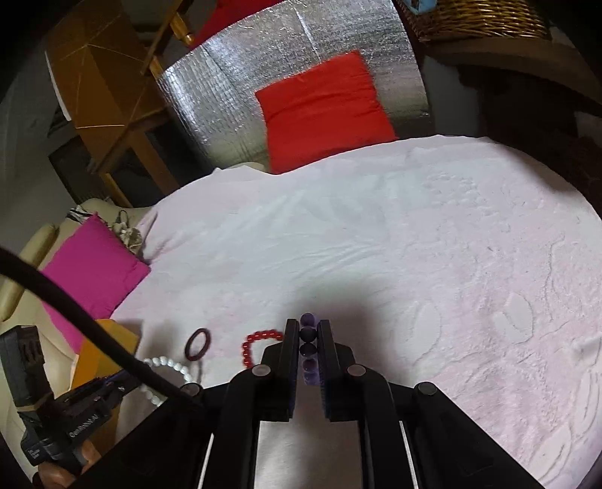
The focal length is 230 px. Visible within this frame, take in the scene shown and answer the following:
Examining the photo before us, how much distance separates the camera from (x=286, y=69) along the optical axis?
61.2cm

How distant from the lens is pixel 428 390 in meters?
0.063

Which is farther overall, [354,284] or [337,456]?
[354,284]

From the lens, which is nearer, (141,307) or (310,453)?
(310,453)

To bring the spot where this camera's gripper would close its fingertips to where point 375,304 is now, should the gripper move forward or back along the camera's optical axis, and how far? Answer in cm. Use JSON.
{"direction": "forward", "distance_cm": 8.1}

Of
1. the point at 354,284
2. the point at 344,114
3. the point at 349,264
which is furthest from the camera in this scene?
the point at 344,114

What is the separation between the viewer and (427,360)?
157 millimetres

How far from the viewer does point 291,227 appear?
360 millimetres

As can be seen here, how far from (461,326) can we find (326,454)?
0.153m

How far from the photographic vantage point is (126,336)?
0.988 feet

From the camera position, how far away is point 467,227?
0.223 metres

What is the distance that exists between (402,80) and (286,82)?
41.1 centimetres

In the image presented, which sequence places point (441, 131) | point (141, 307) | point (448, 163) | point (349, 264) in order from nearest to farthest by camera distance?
point (349, 264), point (448, 163), point (141, 307), point (441, 131)

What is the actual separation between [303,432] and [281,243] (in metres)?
0.254

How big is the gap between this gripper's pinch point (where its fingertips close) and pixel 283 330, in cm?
11.0

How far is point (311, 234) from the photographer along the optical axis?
12.80 inches

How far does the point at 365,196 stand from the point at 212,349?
0.309 metres

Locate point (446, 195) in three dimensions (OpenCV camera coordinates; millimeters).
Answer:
(199, -98, 272)

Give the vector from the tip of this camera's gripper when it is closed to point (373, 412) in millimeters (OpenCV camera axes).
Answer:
(19, 6, -74)

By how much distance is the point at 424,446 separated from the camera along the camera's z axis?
0.045 meters

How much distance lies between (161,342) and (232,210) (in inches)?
13.54

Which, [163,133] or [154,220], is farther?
[163,133]

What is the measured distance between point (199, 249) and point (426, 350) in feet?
1.513

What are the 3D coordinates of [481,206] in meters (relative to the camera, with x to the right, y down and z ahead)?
(0.233, -0.078, 0.233)

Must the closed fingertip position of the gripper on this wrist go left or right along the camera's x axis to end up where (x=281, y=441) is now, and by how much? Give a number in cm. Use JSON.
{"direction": "left", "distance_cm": 2.0}

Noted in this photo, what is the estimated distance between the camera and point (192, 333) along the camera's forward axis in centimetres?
28.8

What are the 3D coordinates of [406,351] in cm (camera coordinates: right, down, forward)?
(8.5, 7.2, 16.9)
